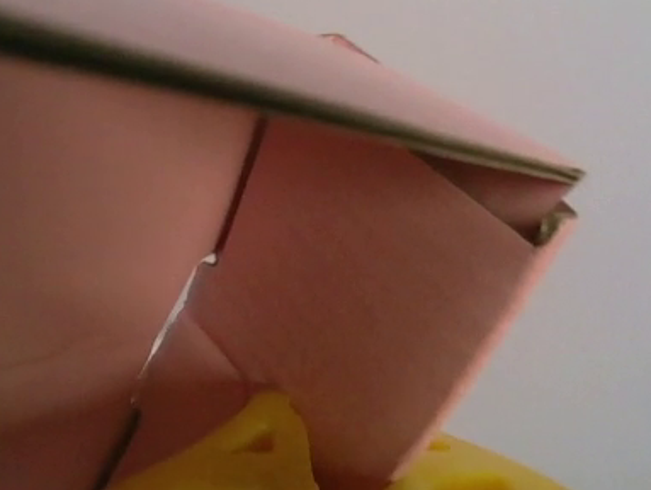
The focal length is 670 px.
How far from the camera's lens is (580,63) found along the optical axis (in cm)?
38.2

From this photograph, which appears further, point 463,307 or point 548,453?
point 548,453

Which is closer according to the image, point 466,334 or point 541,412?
point 466,334

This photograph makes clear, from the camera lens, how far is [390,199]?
0.081 metres

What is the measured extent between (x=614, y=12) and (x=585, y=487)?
0.405m

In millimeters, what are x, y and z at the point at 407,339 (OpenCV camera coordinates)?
(10, 11, 80)

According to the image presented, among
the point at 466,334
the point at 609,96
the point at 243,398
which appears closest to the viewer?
the point at 466,334

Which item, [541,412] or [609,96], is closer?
[609,96]

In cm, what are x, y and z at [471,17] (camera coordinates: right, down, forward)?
(8.4, -13.0, 37.2)

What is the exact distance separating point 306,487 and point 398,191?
0.114ft

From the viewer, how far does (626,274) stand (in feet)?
1.503

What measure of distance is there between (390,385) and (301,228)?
0.080 ft

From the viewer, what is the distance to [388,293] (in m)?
0.082

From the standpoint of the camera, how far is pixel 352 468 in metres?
0.079

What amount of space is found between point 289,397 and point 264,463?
0.63 inches

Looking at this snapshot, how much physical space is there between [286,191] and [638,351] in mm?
471

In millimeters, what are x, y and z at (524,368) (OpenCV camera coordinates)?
(149, 92, 509)

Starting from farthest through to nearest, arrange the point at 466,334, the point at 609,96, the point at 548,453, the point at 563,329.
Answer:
1. the point at 548,453
2. the point at 563,329
3. the point at 609,96
4. the point at 466,334

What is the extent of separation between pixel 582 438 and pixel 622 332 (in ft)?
0.362

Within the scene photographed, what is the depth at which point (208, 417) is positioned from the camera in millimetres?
105

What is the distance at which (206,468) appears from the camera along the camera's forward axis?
7.7 centimetres

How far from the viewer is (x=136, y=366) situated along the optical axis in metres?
0.118

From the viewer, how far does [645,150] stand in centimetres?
40.9
